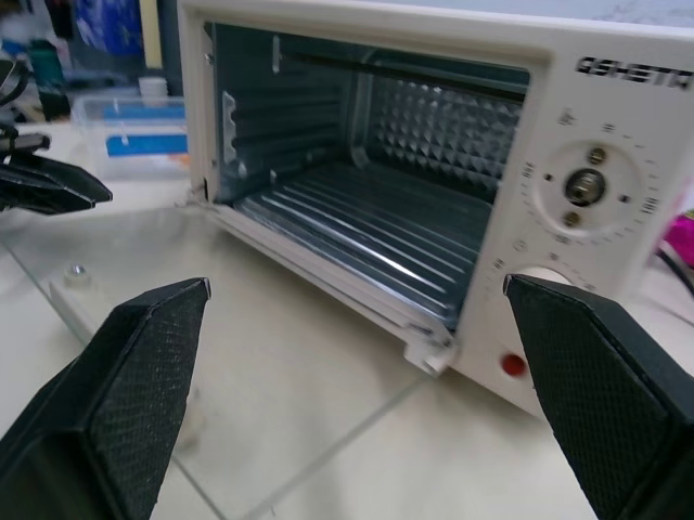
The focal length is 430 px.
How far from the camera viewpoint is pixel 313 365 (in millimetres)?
265

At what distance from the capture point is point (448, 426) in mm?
231

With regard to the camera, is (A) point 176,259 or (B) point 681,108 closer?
(B) point 681,108

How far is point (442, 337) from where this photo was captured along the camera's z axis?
0.250 metres

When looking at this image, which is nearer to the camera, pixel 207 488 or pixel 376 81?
pixel 207 488

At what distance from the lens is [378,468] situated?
209 millimetres

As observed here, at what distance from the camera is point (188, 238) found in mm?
395

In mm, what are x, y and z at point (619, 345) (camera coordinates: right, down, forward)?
(43, 13, 65)

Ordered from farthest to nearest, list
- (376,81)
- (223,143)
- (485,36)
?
(376,81), (223,143), (485,36)

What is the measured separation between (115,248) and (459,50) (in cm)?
31.7

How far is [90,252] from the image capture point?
1.190 feet

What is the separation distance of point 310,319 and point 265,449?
0.341ft

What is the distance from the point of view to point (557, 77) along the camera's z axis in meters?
0.173

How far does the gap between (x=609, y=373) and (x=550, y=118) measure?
14.6 centimetres

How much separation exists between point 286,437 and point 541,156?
7.26 inches

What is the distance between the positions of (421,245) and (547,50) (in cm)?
18.3

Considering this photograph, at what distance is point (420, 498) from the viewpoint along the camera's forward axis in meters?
0.196

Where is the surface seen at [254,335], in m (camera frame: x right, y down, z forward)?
(-0.058, 0.051, 0.284)

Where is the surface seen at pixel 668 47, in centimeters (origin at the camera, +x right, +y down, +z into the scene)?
(11.4, -7.4, 14.7)

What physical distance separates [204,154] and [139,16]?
0.951 m

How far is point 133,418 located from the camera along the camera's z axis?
65 mm

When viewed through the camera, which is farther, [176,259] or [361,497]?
[176,259]

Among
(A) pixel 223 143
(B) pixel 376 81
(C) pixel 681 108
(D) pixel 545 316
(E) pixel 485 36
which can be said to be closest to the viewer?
(D) pixel 545 316
